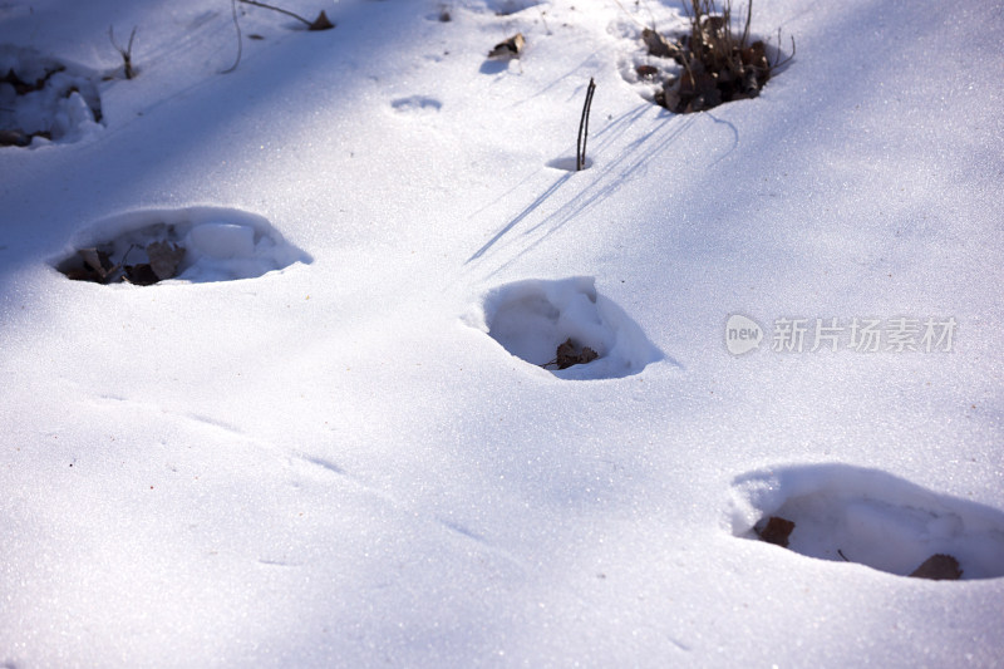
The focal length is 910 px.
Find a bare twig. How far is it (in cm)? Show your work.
Position in the image: (584, 128)
Edge pixels: (577, 171), (591, 77)
Span in pixels = sqrt((591 - 577)^2 + (171 - 77)^2) = 95 px
True span ≈ 14.0 cm
Depth = focal length * true span / span in pixels = 910 * 14.0 / 95 = 134.1 cm
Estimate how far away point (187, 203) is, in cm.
132.2
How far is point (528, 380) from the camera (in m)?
1.06
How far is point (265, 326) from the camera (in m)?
1.15
